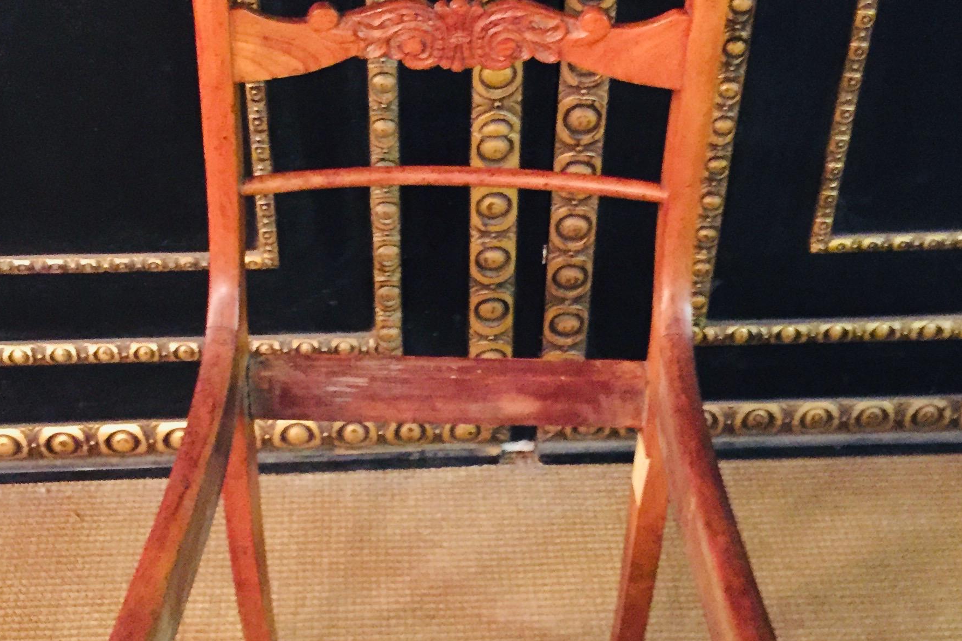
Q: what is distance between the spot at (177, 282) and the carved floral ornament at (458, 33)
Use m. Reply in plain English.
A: The Euclidean distance from the spot at (177, 282) to the carved floral ornament at (458, 33) measures 0.66 m.
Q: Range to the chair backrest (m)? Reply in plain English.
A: Seen from the camera, the chair backrest lies at a depth of 1.41 m.
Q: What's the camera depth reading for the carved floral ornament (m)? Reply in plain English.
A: The distance from the camera to the carved floral ornament is 1.41 m.
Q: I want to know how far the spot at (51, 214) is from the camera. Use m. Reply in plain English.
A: From where the picture was taken, the spot at (51, 214) is about 1.89 m away.
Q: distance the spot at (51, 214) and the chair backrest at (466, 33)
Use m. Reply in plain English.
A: The spot at (51, 214) and the chair backrest at (466, 33) are 0.67 m apart.
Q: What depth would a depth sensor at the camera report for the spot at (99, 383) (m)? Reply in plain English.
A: From where the picture was taken, the spot at (99, 383) is about 2.04 m away.
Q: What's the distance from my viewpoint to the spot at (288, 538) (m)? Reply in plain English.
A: The distance between the lens and the spot at (288, 538) is 2.00 m.
